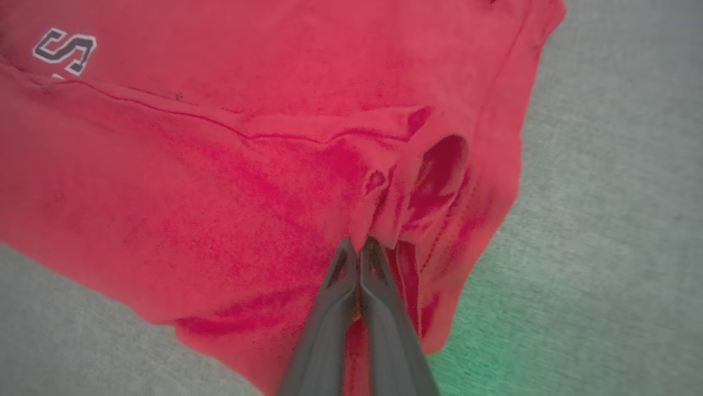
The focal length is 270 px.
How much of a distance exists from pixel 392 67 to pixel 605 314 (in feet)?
0.424

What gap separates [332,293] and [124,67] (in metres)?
0.165

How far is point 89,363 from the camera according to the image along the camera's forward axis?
0.428 feet

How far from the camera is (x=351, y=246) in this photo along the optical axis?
9.5 cm

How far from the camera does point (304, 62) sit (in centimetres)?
12.7

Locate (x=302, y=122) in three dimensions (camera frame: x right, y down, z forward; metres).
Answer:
(-0.021, -0.032, 0.118)

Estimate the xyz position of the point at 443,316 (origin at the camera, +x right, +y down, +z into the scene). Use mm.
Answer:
(36, 46, 103)

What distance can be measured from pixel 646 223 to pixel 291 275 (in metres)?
0.145

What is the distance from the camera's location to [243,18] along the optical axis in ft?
0.448

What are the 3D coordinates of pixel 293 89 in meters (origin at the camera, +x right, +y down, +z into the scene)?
(-0.026, -0.050, 0.125)

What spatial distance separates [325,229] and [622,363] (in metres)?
0.123

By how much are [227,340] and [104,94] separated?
14.0 centimetres

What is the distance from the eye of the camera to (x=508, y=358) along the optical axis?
0.101 meters

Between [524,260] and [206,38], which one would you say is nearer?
[524,260]

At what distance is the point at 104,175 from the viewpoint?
0.425ft

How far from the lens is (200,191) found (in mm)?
121

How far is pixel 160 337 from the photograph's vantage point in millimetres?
124

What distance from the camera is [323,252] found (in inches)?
4.25

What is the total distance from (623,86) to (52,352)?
0.318 metres

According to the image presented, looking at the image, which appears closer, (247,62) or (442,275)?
(442,275)

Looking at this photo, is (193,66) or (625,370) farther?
(193,66)
